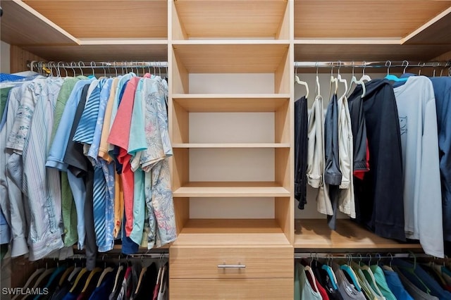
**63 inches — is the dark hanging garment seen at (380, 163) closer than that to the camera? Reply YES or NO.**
YES

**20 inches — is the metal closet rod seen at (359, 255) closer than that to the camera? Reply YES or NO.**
NO

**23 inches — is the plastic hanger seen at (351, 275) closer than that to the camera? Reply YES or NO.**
NO

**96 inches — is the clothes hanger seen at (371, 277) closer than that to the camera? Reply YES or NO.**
YES

